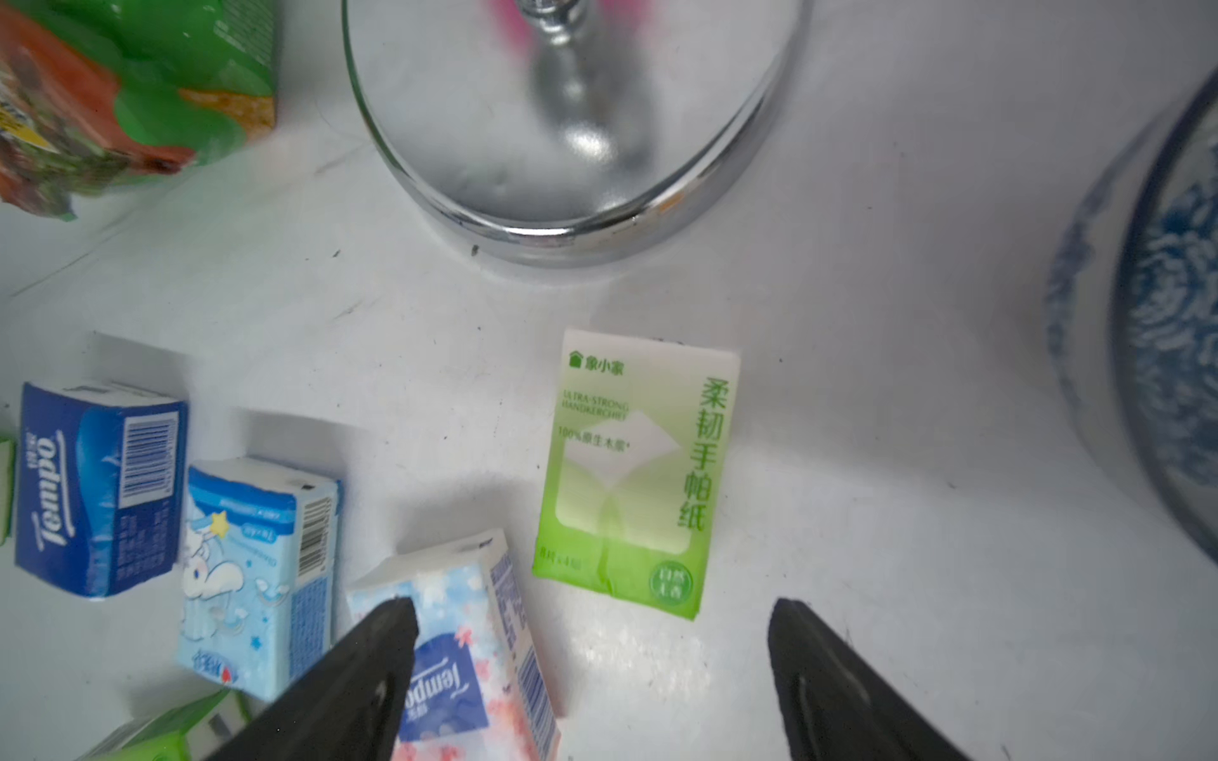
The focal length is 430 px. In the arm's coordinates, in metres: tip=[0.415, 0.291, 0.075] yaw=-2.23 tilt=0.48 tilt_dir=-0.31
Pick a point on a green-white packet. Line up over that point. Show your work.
Green-white packet: pixel (633, 474)
Where the gripper would land: (614, 563)
Gap right in the image ≈ 0.006 m
Gap up in the image ≈ 0.025 m
Image right, in the arm's axes = (cos(yaw), sin(yaw)) = (cos(-2.23), sin(-2.23)) = (-0.612, -0.790)
Image up, in the arm's axes = (-sin(yaw), cos(yaw)) = (0.790, -0.612)
Move = gap right × image right + gap up × image up = 0.006 × (-0.612, -0.790) + 0.025 × (0.790, -0.612) = (0.016, -0.020) m
Goal = tip + move = (0.415, 0.291) + (0.016, -0.020) = (0.431, 0.271) m
Length of the move = √(0.016² + (-0.020)²) = 0.026 m
Lined up before the move (within 0.02 m)? 0.026 ≥ 0.02, so no
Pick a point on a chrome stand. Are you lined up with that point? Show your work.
Chrome stand: pixel (568, 198)
Where the gripper would land: (614, 563)
Gap right in the image ≈ -0.015 m
Gap up in the image ≈ 0.103 m
Image right, in the arm's axes = (cos(yaw), sin(yaw)) = (cos(-2.23), sin(-2.23)) = (-0.612, -0.790)
Image up, in the arm's axes = (-sin(yaw), cos(yaw)) = (0.790, -0.612)
Move = gap right × image right + gap up × image up = -0.015 × (-0.612, -0.790) + 0.103 × (0.790, -0.612) = (0.091, -0.051) m
Goal = tip + move = (0.415, 0.291) + (0.091, -0.051) = (0.506, 0.240) m
Length of the move = √(0.091² + (-0.051)²) = 0.104 m
Lined up (within 0.02 m)? 0.104 ≥ 0.02, so no
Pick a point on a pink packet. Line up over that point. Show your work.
Pink packet: pixel (460, 659)
Where the gripper would land: (614, 563)
Gap right in the image ≈ -0.050 m
Gap up in the image ≈ -0.035 m
Image right, in the arm's axes = (cos(yaw), sin(yaw)) = (cos(-2.23), sin(-2.23)) = (-0.612, -0.790)
Image up, in the arm's axes = (-sin(yaw), cos(yaw)) = (0.790, -0.612)
Move = gap right × image right + gap up × image up = -0.050 × (-0.612, -0.790) + (-0.035) × (0.790, -0.612) = (0.003, 0.061) m
Goal = tip + move = (0.415, 0.291) + (0.003, 0.061) = (0.418, 0.352) m
Length of the move = √(0.003² + 0.061²) = 0.061 m
Lined up before the move (within 0.02 m)? 0.061 ≥ 0.02, so no
